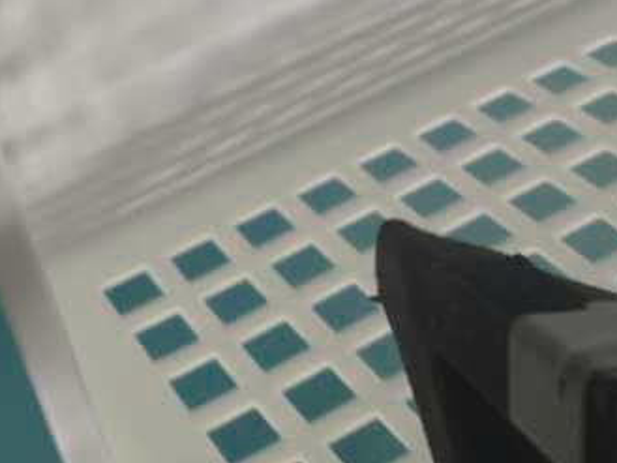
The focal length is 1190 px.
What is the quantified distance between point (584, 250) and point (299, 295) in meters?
0.06

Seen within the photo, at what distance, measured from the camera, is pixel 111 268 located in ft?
0.83

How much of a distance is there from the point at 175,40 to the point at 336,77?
44 millimetres

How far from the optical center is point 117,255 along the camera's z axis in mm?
254

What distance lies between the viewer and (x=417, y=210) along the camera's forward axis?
25.8cm

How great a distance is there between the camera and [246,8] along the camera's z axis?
10.00 inches

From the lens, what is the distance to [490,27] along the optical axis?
0.962 ft

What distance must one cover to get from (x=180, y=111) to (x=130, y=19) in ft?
0.08

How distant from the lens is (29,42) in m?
0.23

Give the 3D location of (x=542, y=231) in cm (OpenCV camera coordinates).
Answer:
(4.8, 0.0, 25.1)

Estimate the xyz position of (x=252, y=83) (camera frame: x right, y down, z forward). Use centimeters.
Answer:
(-1.2, -3.3, 26.3)

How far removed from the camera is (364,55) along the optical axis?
0.907 feet

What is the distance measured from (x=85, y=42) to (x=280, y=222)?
0.06m

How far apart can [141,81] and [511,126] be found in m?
0.09

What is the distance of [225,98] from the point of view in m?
0.26

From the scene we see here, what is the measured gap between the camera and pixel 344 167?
0.884 feet

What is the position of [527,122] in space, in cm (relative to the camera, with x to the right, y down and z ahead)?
(5.0, -2.5, 27.5)

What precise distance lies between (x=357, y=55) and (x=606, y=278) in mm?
77
